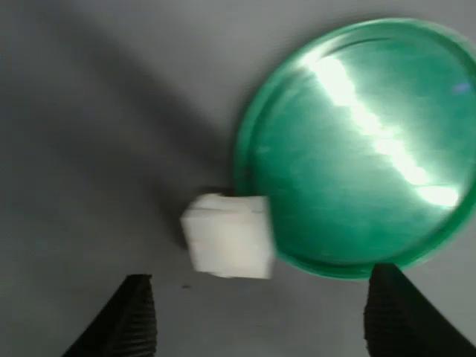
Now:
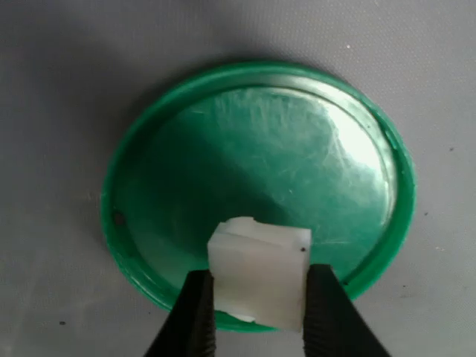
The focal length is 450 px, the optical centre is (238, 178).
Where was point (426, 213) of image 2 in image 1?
out of view
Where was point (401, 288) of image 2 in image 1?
out of view
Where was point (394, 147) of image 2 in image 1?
out of view
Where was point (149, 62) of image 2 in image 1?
[281, 27]
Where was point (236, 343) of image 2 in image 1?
[344, 300]
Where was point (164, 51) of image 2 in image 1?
[294, 17]
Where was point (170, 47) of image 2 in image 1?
[299, 14]
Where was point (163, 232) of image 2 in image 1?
[287, 184]
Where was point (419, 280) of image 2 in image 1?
out of view
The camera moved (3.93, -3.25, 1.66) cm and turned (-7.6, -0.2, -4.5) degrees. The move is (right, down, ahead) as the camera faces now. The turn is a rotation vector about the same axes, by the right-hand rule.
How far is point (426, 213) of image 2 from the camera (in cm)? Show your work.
Match in image 1: out of view, so can't triangulate
Depth by eye ≈ 14.0 cm
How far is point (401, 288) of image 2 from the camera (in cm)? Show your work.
Match in image 1: out of view, so can't triangulate
Depth by eye ≈ 15.4 cm
